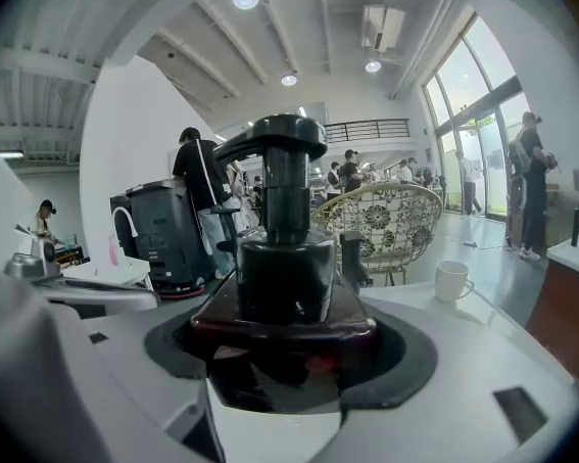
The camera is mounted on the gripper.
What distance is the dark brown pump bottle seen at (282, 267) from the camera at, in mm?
About 68mm.
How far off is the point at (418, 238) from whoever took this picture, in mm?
About 425mm.
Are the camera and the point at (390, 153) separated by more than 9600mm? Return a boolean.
False
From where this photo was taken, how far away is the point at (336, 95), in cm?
About 425.2cm.
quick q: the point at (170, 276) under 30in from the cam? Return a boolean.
False
